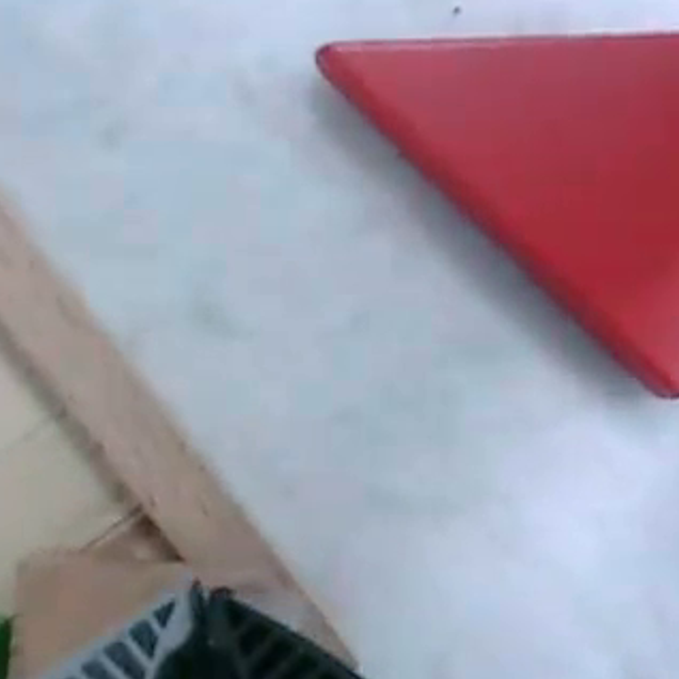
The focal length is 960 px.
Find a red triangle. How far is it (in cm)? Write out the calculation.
Position in the image: (667, 176)
Edge pixels: (630, 37), (638, 377)
Size in pixels = √((638 − 630)² + (377 − 37)²) = 340 px
Physical size ≈ 4.6 cm
Distance from the camera = focal length × physical size ÷ size in pixels = 960 × 4.6 ÷ 340 = 13.0 cm
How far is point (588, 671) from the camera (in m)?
0.142
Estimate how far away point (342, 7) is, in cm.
13.9
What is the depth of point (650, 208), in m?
0.132
